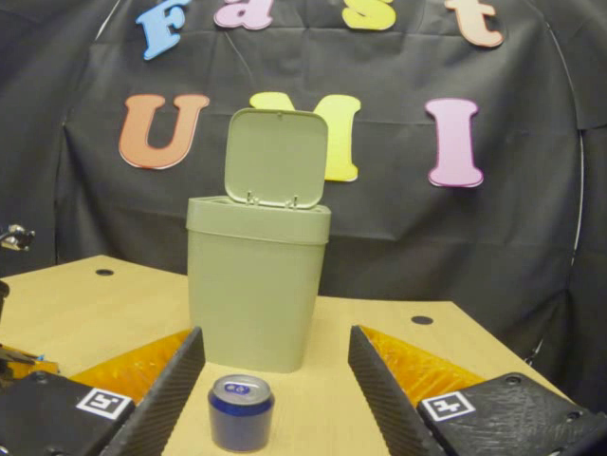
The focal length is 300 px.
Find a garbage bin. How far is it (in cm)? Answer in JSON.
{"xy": [257, 286], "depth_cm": 40.0}
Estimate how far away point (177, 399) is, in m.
0.10
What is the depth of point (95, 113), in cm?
94.0
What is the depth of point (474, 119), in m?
0.74
